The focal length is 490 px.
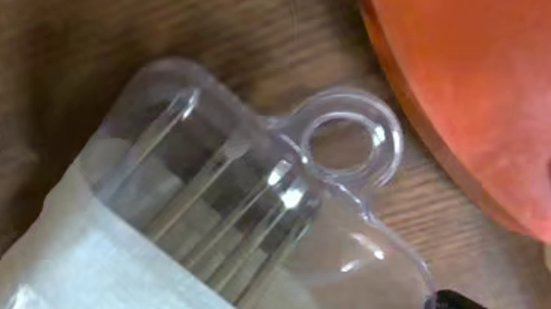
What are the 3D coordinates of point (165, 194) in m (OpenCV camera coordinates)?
(-0.020, 0.007, 0.086)

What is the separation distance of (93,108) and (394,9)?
6.8cm

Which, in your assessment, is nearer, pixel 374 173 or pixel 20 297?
pixel 20 297

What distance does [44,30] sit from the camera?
0.102m

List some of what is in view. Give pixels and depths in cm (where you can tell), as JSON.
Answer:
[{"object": "taped clear pack", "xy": [216, 273]}, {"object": "scraper", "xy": [526, 41], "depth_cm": 9.9}]

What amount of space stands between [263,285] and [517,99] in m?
0.060

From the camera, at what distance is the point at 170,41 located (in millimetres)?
105

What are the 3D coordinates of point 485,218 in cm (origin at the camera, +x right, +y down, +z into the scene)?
(4.9, 1.5, 12.5)

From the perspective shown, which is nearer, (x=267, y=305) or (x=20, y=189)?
(x=267, y=305)

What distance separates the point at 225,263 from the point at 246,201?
12mm

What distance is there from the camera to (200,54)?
106mm

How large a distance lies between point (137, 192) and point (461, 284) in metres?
0.089

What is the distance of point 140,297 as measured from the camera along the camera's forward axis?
86 millimetres

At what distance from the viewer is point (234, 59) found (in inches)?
4.23

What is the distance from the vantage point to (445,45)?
0.099 meters

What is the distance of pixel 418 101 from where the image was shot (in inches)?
3.96

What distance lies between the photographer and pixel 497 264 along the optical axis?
130mm
